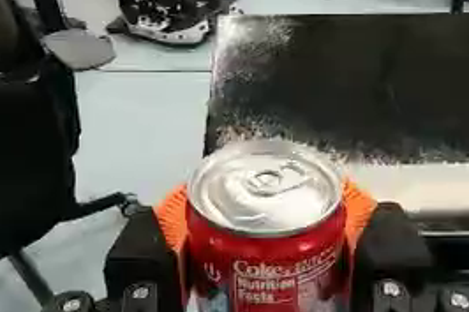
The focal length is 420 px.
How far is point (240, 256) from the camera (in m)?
0.14
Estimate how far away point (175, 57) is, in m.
2.25
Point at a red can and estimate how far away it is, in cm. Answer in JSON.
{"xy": [263, 198], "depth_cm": 14.8}
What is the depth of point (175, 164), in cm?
154.2
